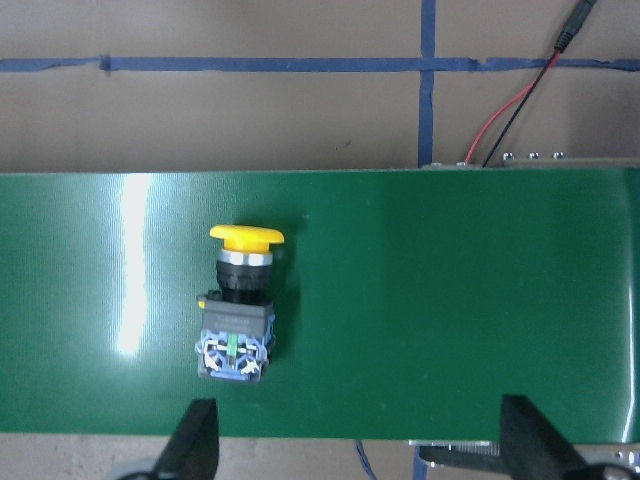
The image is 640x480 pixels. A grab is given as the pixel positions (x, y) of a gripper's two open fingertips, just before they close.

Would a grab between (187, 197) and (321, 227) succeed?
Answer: No

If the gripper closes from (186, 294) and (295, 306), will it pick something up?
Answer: Yes

